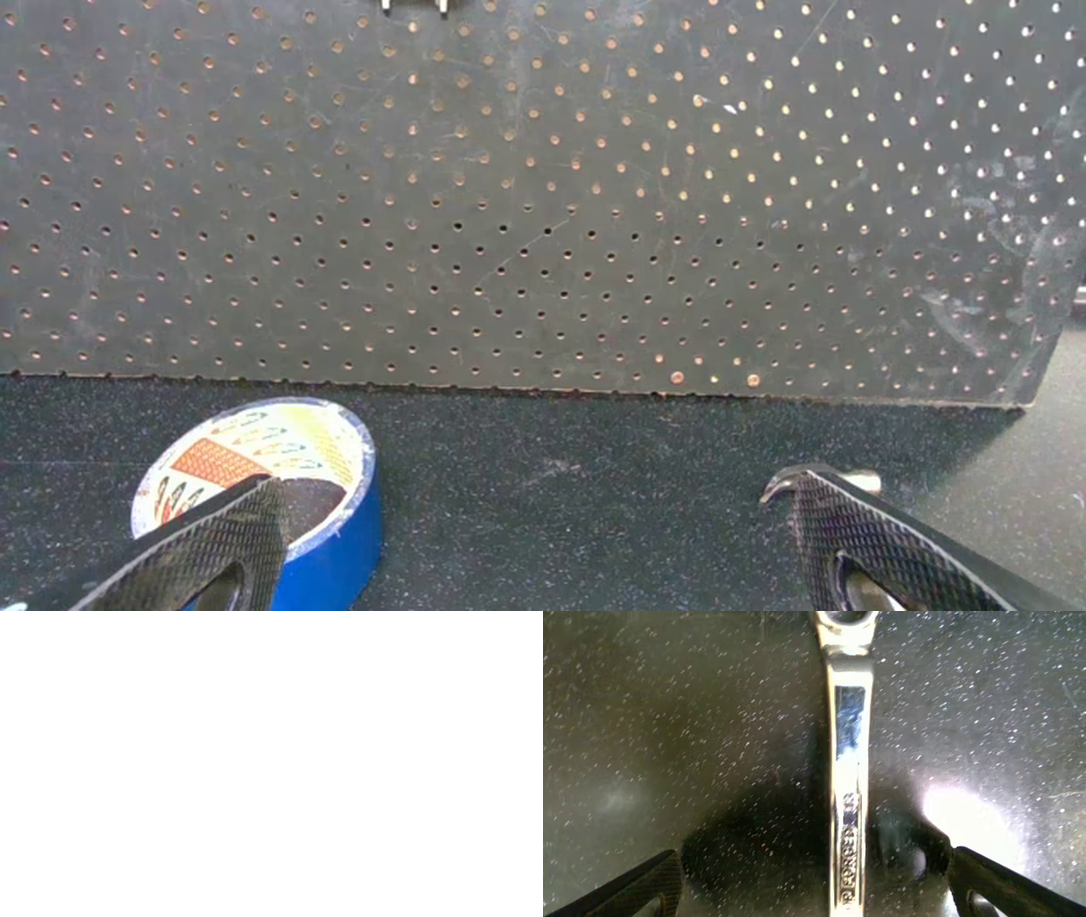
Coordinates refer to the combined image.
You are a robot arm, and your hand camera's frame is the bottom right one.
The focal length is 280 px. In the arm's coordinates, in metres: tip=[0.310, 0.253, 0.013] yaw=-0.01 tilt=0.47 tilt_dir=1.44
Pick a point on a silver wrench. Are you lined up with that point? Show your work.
Silver wrench: at (848, 782)
Going straight down, the gripper lands at: (809, 862)
Gap right in the picture ≈ 0.014 m
Gap up in the picture ≈ 0.029 m
Picture right, in the arm's axes = (cos(yaw), sin(yaw)) = (cos(-0.01), sin(-0.01)) = (1.000, -0.010)
Picture up, in the arm's axes = (-sin(yaw), cos(yaw)) = (0.010, 1.000)
Move = gap right × picture right + gap up × picture up = 0.014 × (1.000, -0.010) + 0.029 × (0.010, 1.000) = (0.014, 0.029) m
Target = tip + move = (0.310, 0.253) + (0.014, 0.029) = (0.324, 0.282) m
Distance to move = √(0.014² + 0.029²) = 0.032 m
Lined up (within 0.02 m)? 0.032 ≥ 0.02, so no
